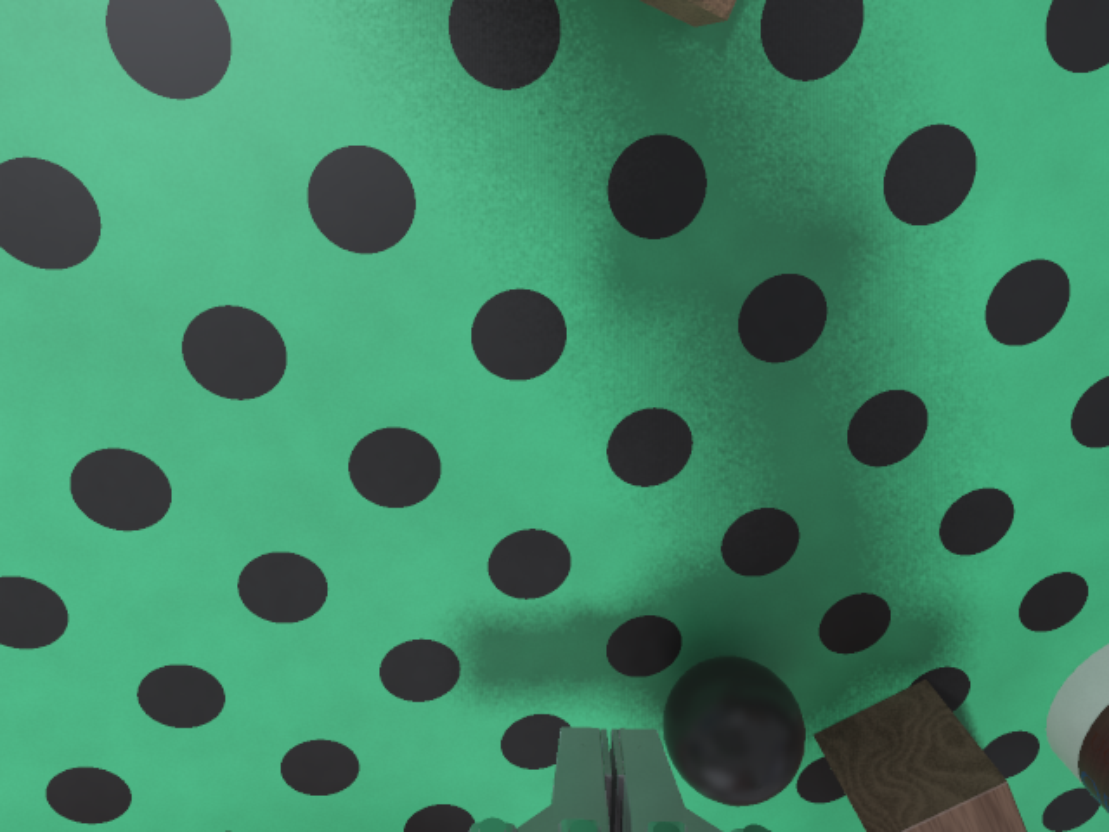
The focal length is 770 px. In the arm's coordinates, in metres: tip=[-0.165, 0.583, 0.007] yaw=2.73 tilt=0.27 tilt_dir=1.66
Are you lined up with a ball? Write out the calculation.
Ball: at (733, 730)
Where the gripper would land: (566, 600)
Gap right in the picture ≈ 0.041 m
Gap up in the picture ≈ -0.020 m
Picture right, in the arm's axes = (cos(yaw), sin(yaw)) = (cos(2.73), sin(2.73)) = (-0.916, 0.400)
Picture up, in the arm's axes = (-sin(yaw), cos(yaw)) = (-0.400, -0.916)
Move = gap right × picture right + gap up × picture up = 0.041 × (-0.916, 0.400) + (-0.020) × (-0.400, -0.916) = (-0.030, 0.035) m
Target = tip + move = (-0.165, 0.583) + (-0.030, 0.035) = (-0.195, 0.618) m
Distance to move = √((-0.030)² + 0.035²) = 0.046 m
Lined up (within 0.02 m)? 0.046 ≥ 0.02, so no
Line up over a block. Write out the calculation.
Block: at (917, 768)
Where the gripper would land: (566, 600)
Gap right in the picture ≈ 0.103 m
Gap up in the picture ≈ -0.049 m
Picture right, in the arm's axes = (cos(yaw), sin(yaw)) = (cos(2.73), sin(2.73)) = (-0.916, 0.400)
Picture up, in the arm's axes = (-sin(yaw), cos(yaw)) = (-0.400, -0.916)
Move = gap right × picture right + gap up × picture up = 0.103 × (-0.916, 0.400) + (-0.049) × (-0.400, -0.916) = (-0.075, 0.086) m
Target = tip + move = (-0.165, 0.583) + (-0.075, 0.086) = (-0.240, 0.669) m
Distance to move = √((-0.075)² + 0.086²) = 0.114 m
Lined up before moving (within 0.02 m)? 0.114 ≥ 0.02, so no
